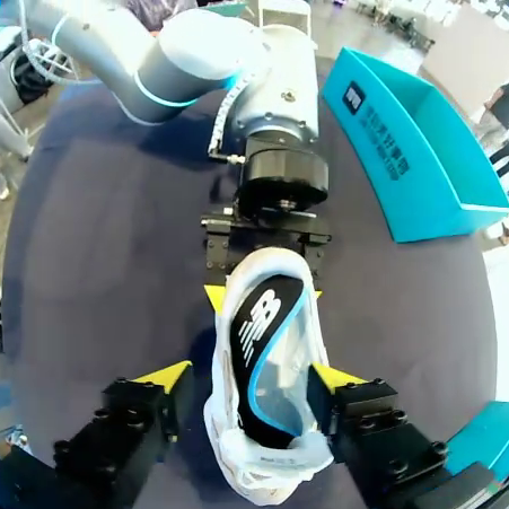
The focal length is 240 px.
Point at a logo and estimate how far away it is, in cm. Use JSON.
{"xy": [264, 310], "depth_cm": 17.8}
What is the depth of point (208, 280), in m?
0.22
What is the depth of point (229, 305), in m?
0.19
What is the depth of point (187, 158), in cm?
30.9
